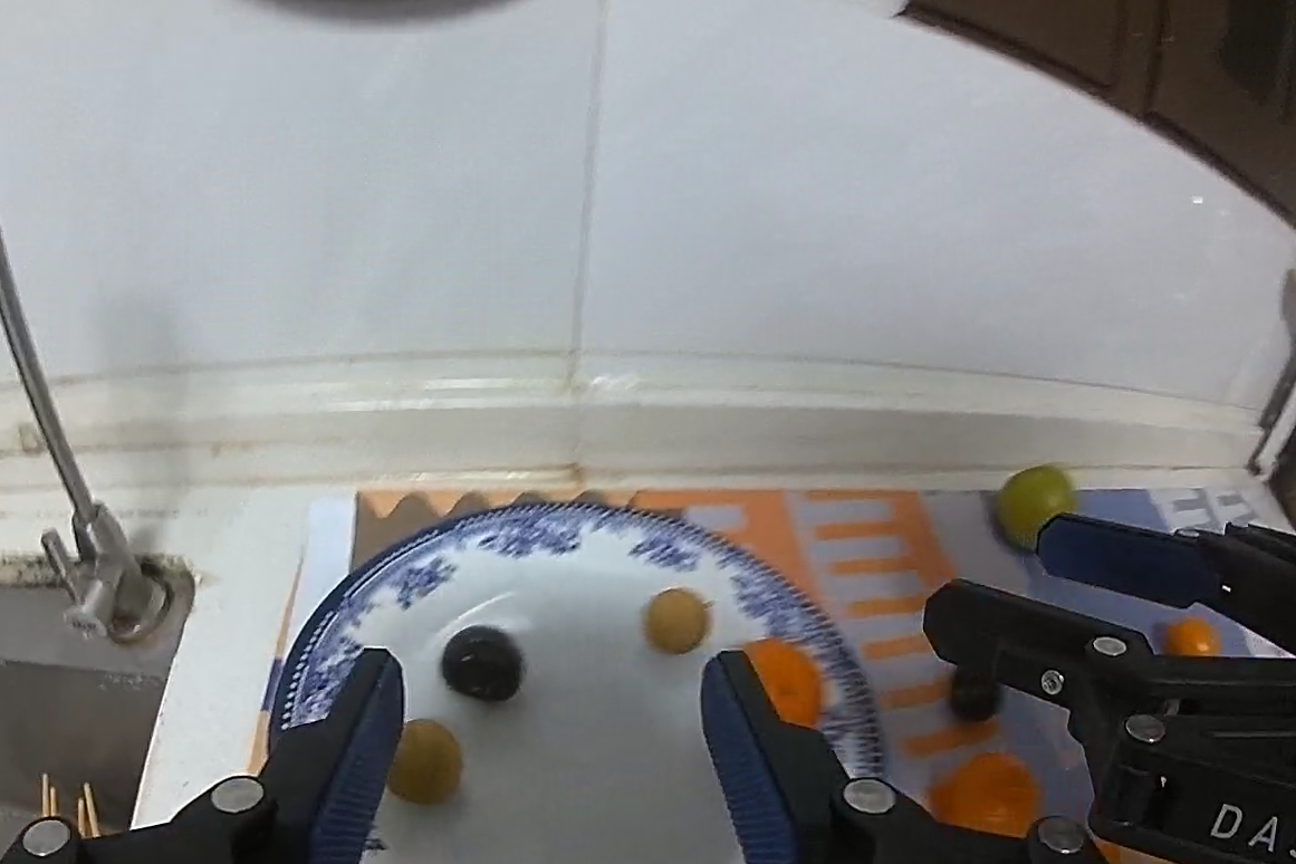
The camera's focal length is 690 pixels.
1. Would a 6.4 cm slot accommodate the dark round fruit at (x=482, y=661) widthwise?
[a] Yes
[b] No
[a] Yes
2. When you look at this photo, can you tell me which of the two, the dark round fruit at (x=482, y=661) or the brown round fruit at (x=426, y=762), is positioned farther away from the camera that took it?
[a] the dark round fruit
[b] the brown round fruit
[a] the dark round fruit
